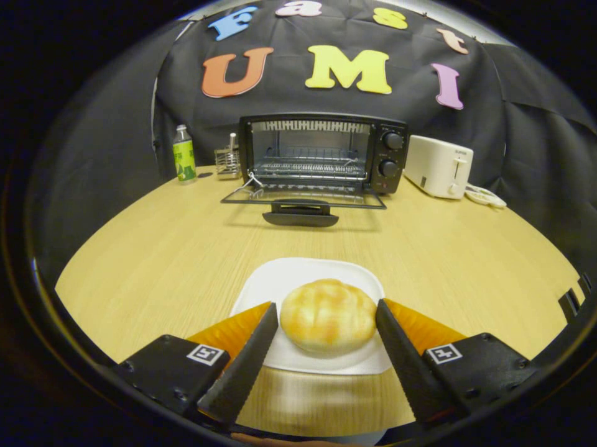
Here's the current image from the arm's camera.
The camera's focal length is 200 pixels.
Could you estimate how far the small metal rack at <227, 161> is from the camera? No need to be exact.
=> About 52 cm
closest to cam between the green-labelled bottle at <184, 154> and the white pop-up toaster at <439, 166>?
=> The white pop-up toaster
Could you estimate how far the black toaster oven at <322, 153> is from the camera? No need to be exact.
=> About 57 cm
